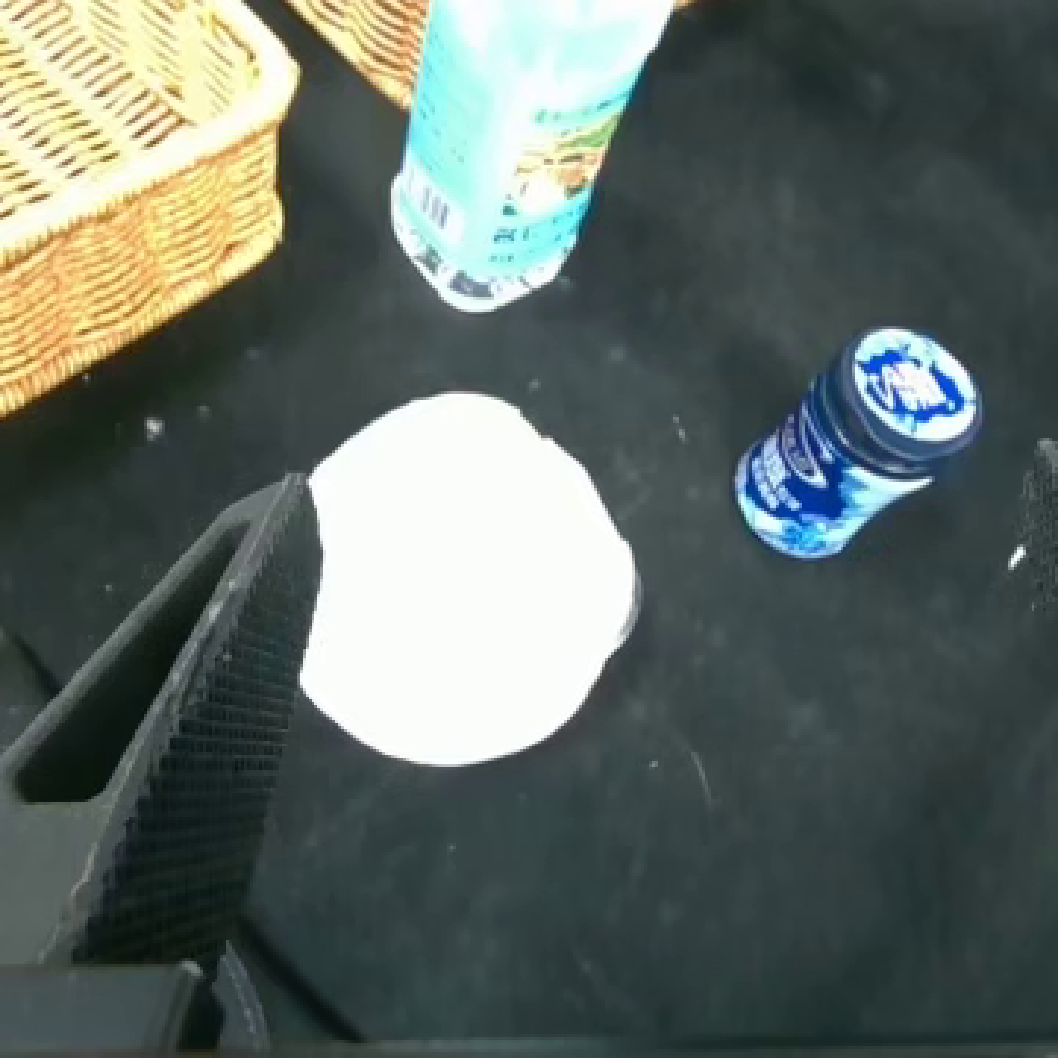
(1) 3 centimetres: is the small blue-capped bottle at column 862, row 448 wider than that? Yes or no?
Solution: yes
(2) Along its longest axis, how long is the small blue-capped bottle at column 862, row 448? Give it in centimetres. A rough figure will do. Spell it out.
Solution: nine centimetres
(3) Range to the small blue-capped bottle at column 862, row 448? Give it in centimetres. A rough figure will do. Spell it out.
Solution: twenty-eight centimetres
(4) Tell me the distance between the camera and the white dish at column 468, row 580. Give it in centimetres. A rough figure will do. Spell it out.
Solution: twenty-seven centimetres
